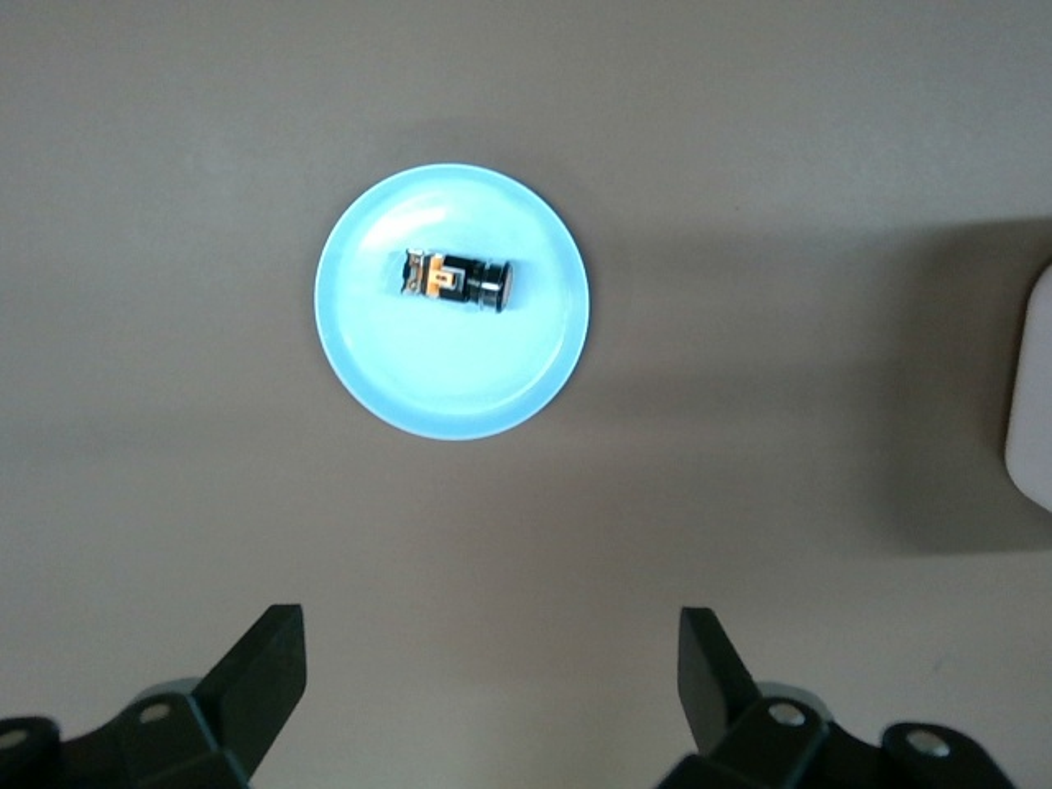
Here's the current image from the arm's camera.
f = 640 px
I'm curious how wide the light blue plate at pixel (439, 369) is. Roughly 183 millimeters.
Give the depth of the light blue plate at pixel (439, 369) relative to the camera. Around 457 millimeters.
